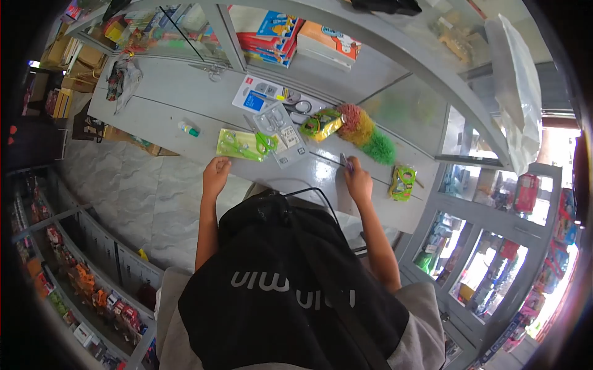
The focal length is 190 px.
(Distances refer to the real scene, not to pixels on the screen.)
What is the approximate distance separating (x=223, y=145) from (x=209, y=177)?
0.132 meters

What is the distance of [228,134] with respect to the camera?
49.5cm

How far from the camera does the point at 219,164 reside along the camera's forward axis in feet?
1.502

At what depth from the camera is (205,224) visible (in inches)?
13.93

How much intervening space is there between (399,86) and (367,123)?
0.683 ft

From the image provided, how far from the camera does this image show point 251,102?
502mm

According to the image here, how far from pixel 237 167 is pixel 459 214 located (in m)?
1.545

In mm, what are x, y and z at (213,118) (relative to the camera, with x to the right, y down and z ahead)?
(-251, -182, 498)

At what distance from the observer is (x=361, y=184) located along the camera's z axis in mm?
454

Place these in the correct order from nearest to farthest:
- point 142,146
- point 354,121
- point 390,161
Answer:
1. point 354,121
2. point 390,161
3. point 142,146

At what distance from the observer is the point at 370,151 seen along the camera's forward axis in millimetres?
525

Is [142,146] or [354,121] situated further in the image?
[142,146]

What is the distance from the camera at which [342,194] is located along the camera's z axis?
1.866ft

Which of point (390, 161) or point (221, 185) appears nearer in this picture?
point (221, 185)

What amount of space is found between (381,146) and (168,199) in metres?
1.525

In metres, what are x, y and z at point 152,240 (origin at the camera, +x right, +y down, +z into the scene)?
(-1.385, 0.576, 1.342)

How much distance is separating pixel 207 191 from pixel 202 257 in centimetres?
14.4

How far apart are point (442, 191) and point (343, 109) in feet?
4.167

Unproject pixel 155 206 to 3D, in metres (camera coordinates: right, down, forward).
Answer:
(-1.249, 0.234, 1.298)

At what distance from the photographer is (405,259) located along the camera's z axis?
50.61 inches

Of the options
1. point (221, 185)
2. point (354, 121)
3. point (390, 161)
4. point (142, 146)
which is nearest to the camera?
point (221, 185)

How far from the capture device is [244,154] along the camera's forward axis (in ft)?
1.685
